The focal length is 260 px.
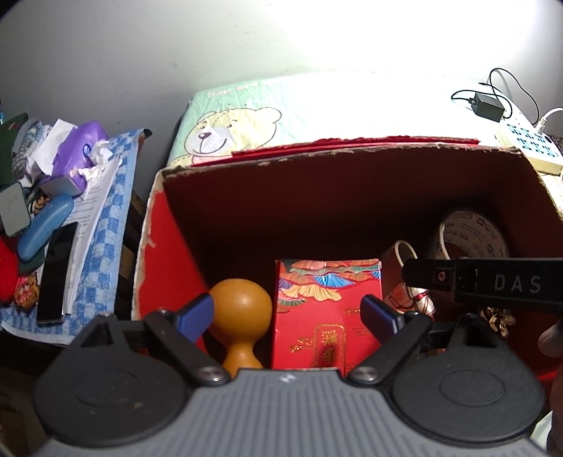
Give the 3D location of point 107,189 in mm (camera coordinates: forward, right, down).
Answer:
(345, -295, -73)

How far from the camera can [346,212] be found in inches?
8.14

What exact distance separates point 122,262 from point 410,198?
1.647 ft

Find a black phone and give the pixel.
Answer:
(56, 274)

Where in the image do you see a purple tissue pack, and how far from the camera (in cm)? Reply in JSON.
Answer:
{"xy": [75, 150], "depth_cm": 32.9}

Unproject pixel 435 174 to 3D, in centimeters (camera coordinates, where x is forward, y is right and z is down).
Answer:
(17.6, 11.1, -4.6)

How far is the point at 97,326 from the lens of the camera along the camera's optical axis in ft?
0.240

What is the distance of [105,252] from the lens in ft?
0.964

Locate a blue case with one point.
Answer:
(44, 225)

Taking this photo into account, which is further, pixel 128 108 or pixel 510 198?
pixel 128 108

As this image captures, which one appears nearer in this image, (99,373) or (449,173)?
(99,373)

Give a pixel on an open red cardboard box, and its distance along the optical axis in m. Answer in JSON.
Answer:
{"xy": [316, 154], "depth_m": 0.152}

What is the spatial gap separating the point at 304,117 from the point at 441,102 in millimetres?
282

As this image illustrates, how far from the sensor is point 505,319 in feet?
0.539

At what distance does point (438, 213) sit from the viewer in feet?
0.734

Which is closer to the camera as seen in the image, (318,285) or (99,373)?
(99,373)

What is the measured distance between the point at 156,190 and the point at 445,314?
0.256 m

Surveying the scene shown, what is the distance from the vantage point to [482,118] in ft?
1.238

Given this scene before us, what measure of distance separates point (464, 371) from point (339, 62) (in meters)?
0.549

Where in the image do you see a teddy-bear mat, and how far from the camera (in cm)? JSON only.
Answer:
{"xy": [232, 123], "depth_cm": 38.1}

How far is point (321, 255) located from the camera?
250mm

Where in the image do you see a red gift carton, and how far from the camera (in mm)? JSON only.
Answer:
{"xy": [324, 302], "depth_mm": 187}

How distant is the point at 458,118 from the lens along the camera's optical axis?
0.375 metres
